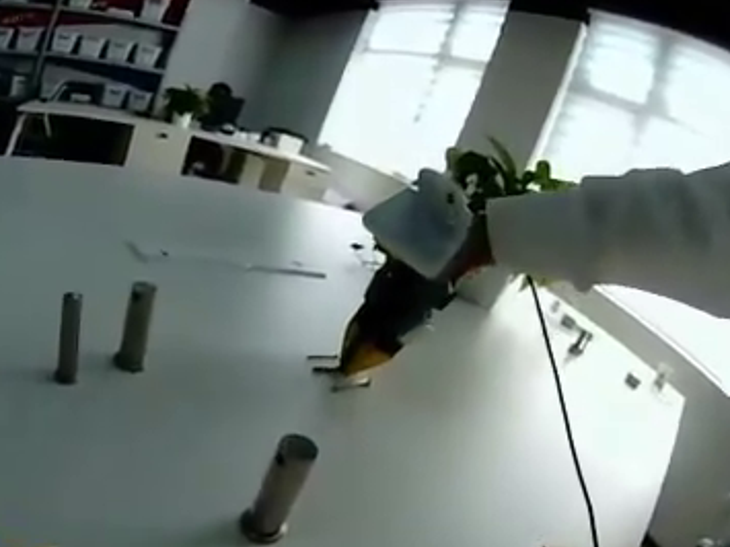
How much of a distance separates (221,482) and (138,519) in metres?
0.06

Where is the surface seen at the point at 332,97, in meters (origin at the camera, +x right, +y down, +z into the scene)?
(-0.280, -1.902, 4.425)

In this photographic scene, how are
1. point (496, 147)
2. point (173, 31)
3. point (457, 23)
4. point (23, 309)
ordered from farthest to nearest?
point (173, 31) → point (457, 23) → point (496, 147) → point (23, 309)

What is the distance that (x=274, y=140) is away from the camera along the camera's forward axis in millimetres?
3901

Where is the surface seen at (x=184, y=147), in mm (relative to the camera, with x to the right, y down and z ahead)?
(-1179, -913, 2725)

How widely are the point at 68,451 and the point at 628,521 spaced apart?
1.794 feet

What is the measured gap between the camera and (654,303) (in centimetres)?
208.4

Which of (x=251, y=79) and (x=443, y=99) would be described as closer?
(x=443, y=99)

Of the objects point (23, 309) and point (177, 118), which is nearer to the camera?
point (23, 309)

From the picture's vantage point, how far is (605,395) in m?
0.81

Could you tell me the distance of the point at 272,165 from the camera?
11.504ft

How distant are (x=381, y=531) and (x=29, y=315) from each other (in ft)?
1.06

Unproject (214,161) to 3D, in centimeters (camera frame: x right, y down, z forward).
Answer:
(-136.7, -111.3, 390.1)

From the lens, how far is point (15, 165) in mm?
668

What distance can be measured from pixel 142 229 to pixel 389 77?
12.602 feet

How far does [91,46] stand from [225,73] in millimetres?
1730

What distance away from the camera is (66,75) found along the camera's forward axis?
3.77 metres

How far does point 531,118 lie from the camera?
105.96 inches

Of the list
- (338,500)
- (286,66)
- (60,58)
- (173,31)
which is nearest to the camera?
(338,500)

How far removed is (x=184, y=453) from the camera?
0.23m

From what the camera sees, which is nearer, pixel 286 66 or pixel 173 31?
pixel 173 31

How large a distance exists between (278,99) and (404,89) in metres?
2.04

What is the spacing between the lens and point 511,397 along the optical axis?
1.787ft
